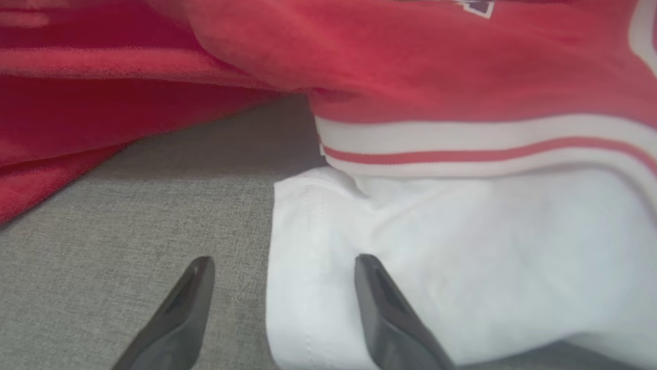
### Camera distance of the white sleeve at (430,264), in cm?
About 10.3 centimetres.

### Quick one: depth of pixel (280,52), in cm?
About 9.9 centimetres.

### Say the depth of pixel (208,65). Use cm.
About 10.6 centimetres.

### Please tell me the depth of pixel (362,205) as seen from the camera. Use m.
About 0.117 metres.

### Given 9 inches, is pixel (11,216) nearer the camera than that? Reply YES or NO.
YES.

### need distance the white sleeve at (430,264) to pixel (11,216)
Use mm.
About 189 millimetres.

